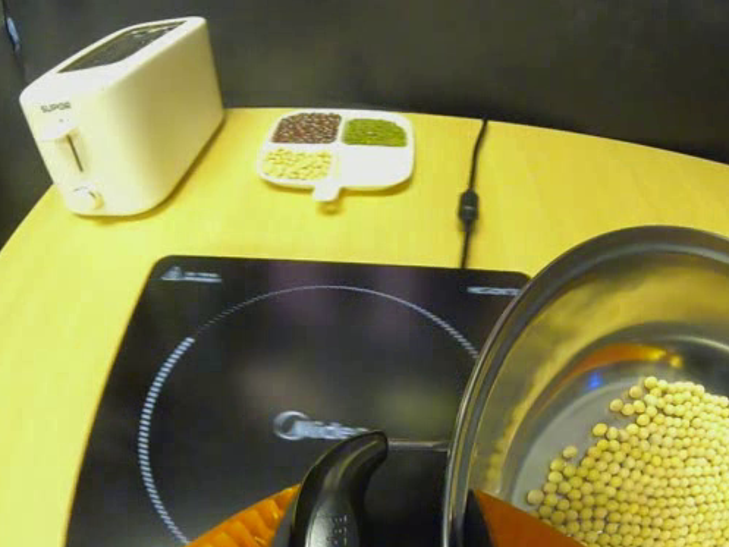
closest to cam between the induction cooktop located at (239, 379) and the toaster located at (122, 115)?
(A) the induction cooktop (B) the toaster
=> A
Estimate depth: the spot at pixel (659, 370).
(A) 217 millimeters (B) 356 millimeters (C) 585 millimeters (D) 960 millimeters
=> A
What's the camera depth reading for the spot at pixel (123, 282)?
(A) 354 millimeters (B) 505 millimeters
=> A
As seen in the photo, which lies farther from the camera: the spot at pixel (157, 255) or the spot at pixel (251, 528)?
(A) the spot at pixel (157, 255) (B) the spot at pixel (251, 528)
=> A
